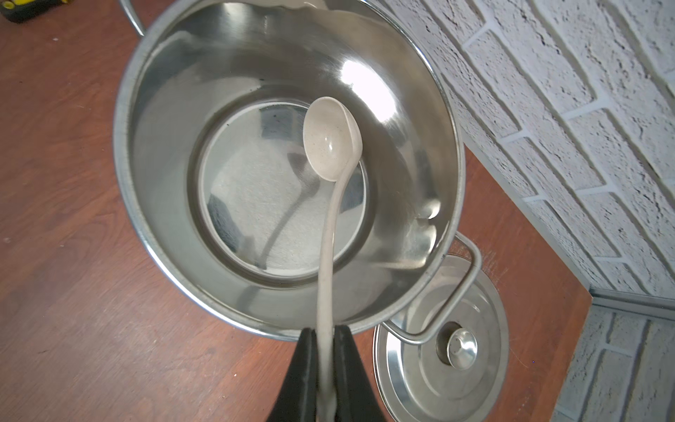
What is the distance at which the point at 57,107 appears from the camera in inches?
10.53

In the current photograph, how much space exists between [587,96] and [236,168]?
495 millimetres

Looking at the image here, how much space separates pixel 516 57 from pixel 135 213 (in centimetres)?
47.8

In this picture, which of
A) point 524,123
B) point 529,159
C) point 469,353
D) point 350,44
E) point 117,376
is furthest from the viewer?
point 529,159

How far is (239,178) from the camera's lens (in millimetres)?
310

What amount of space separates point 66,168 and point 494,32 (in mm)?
561

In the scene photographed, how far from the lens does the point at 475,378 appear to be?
1.236 feet

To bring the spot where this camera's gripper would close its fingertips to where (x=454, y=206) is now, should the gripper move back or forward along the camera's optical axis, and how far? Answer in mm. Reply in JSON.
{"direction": "forward", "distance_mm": 112}

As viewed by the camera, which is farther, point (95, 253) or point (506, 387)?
point (506, 387)

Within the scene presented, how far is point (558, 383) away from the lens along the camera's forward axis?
45.3 cm

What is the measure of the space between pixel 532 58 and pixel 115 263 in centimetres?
58.8

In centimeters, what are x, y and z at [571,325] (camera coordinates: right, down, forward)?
(49.4, 22.1, 47.8)

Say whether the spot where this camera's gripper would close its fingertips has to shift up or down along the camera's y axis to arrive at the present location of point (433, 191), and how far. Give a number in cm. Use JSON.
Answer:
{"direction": "up", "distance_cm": 6.6}

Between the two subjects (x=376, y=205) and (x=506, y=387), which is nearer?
(x=376, y=205)

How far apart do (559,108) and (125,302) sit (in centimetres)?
63.5

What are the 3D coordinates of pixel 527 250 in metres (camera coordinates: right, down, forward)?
(0.395, 0.078, 0.466)

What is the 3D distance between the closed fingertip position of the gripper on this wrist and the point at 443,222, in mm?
161

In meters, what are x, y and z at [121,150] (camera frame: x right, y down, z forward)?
(-0.121, -0.032, 0.138)

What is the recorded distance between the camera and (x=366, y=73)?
0.832ft

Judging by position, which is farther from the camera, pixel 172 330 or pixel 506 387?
pixel 506 387

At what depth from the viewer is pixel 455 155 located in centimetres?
21.5

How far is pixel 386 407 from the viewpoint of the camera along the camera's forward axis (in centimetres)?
34.2

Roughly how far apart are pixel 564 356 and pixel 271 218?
616 mm

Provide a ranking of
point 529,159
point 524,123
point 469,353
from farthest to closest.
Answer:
1. point 529,159
2. point 524,123
3. point 469,353

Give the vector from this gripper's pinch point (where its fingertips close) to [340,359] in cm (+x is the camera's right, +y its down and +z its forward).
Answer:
(0.3, -0.5, -1.9)

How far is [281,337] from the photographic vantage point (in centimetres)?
15.1

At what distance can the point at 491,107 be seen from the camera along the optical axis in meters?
0.408
